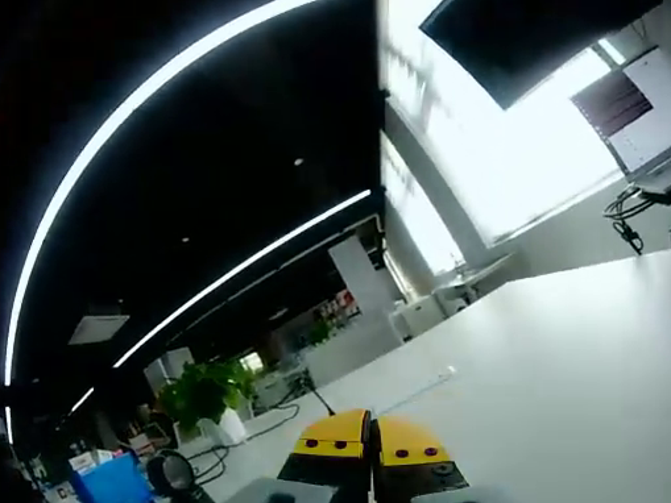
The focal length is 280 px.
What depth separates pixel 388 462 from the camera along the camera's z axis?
0.211ft

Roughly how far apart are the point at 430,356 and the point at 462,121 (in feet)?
5.214

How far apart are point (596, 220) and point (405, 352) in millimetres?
1013

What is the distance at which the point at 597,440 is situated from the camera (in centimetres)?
10.4

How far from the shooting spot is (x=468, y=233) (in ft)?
7.195

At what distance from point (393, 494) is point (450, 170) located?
233.3 cm

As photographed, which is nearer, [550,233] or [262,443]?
[262,443]

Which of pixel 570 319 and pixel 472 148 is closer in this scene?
pixel 570 319

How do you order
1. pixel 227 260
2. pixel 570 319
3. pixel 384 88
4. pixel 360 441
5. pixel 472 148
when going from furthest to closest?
1. pixel 227 260
2. pixel 384 88
3. pixel 472 148
4. pixel 570 319
5. pixel 360 441

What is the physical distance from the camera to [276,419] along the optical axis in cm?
83.6

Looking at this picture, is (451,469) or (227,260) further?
(227,260)

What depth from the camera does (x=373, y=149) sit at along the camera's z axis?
3.458 meters

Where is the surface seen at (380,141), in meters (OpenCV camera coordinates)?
(0.524, -1.414, 3.350)

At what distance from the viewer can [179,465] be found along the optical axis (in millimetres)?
331

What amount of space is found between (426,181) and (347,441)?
273.9cm

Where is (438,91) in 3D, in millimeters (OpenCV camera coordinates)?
(661, -1154, 1645)

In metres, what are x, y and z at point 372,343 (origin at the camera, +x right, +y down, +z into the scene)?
(0.153, 0.392, 1.146)

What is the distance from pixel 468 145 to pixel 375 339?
1423 millimetres

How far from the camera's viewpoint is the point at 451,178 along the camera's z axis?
83.37 inches

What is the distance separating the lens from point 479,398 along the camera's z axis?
1.008 ft

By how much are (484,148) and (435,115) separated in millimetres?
562

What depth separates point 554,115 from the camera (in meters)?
0.833

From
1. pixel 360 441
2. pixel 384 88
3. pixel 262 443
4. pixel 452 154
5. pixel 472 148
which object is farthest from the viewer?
pixel 384 88
